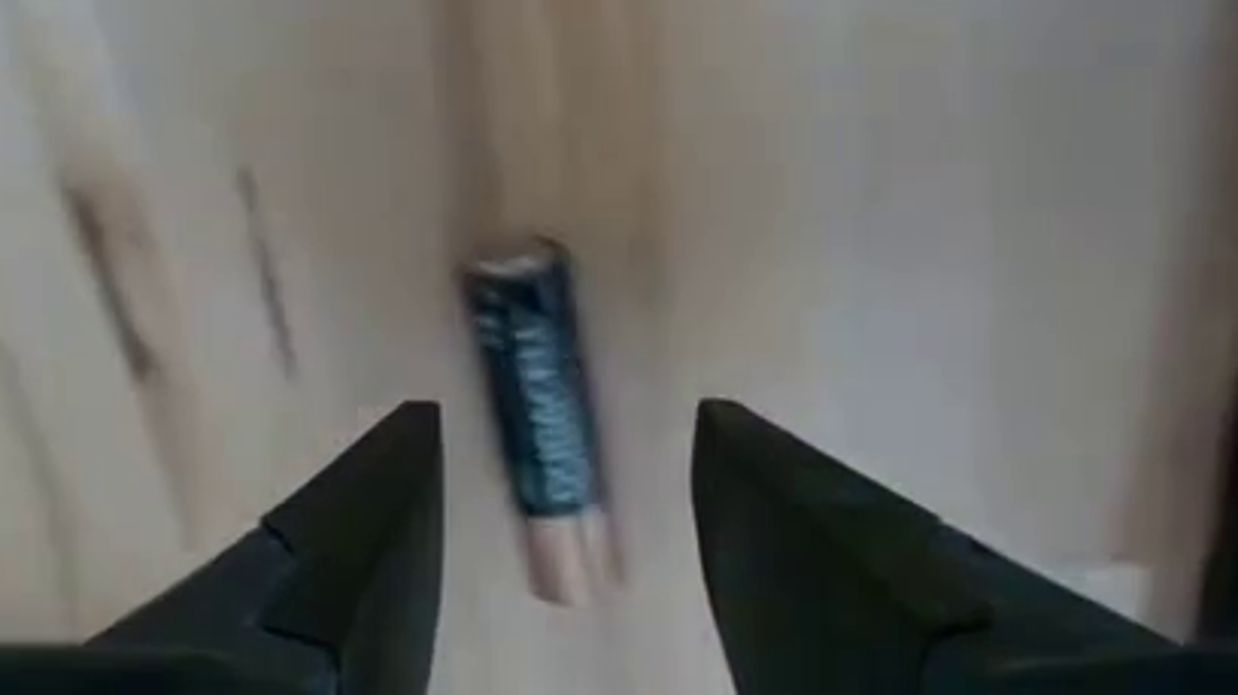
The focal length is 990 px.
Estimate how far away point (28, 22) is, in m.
0.115
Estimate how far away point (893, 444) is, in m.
0.132
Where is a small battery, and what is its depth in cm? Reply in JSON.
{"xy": [520, 289], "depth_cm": 12.1}
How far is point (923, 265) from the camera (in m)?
0.123
